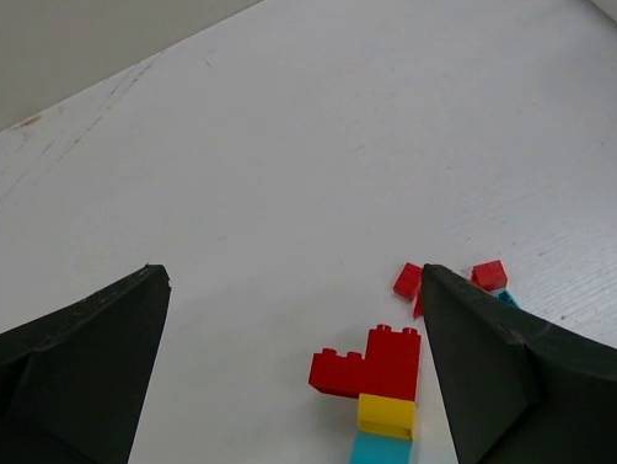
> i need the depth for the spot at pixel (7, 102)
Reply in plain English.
Estimated at 22.4 in.
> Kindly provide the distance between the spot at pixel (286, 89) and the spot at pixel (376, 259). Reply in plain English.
Looks like 8.6 in.
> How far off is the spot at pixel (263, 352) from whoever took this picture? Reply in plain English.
Close to 14.6 in.
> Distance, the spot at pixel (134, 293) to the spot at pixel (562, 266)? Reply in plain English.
Roughly 12.3 in.
